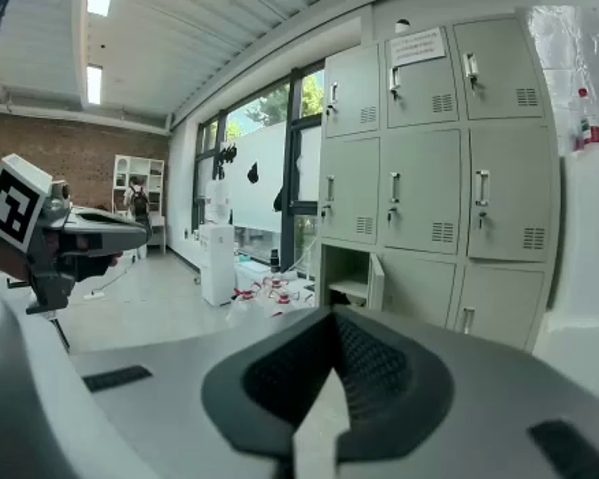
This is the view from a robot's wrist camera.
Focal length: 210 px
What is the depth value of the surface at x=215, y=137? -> Roughly 304.5 cm from the viewpoint.
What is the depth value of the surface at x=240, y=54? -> Roughly 187.3 cm from the viewpoint.
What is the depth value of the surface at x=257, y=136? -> Roughly 235.1 cm from the viewpoint.
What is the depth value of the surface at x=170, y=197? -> Roughly 396.8 cm from the viewpoint.
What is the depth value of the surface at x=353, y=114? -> Roughly 73.6 cm from the viewpoint.
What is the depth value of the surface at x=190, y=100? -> Roughly 292.5 cm from the viewpoint.
